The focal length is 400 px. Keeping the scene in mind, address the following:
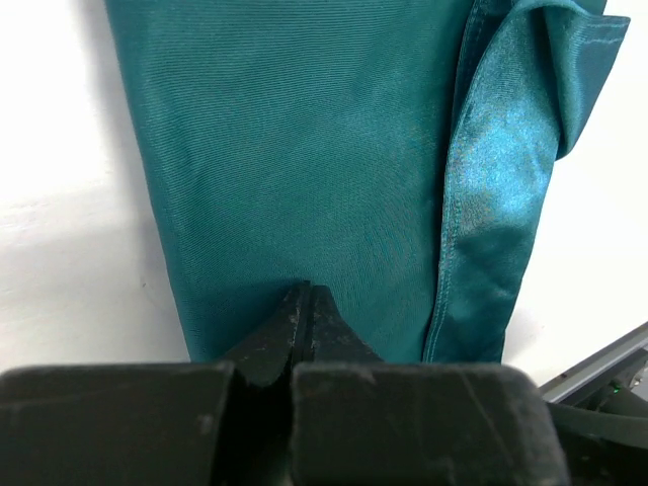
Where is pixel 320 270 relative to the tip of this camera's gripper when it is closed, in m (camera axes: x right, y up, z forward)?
(0.004, 0.008, -0.004)

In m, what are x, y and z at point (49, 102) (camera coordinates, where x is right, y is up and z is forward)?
(-0.065, 0.034, 0.091)

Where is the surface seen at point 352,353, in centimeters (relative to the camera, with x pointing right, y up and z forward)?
(0.5, -2.1, 8.1)

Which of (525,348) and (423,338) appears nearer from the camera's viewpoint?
(423,338)

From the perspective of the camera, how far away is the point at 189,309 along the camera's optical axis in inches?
4.87

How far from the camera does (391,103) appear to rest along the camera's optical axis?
0.447 ft

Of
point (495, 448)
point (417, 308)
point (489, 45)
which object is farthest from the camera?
point (417, 308)

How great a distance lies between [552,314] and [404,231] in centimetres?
20.3

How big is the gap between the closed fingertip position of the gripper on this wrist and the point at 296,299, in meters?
0.028

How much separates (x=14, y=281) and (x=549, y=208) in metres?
0.249

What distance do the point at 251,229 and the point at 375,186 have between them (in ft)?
0.162

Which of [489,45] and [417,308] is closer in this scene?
[489,45]

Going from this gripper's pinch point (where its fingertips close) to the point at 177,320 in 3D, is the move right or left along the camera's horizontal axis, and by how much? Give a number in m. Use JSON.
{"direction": "left", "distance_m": 0.044}

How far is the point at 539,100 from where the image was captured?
166 millimetres

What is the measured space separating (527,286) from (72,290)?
248 millimetres

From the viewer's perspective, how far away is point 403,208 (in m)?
0.157

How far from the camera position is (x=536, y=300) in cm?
27.1

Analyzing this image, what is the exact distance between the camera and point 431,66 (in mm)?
139

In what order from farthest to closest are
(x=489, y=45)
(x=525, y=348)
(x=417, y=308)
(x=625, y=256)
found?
(x=625, y=256)
(x=525, y=348)
(x=417, y=308)
(x=489, y=45)

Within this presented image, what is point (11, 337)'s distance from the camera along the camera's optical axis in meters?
0.107

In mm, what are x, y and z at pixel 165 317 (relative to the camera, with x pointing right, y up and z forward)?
(-53, -23, 130)

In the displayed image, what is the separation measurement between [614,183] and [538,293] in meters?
0.088

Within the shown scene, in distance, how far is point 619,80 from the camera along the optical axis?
213mm

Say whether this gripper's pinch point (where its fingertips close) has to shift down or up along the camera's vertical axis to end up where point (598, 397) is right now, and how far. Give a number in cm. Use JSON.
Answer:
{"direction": "down", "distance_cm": 14.3}

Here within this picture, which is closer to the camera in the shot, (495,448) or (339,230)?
(495,448)

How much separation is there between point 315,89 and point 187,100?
0.038 m

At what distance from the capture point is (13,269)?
0.101 m
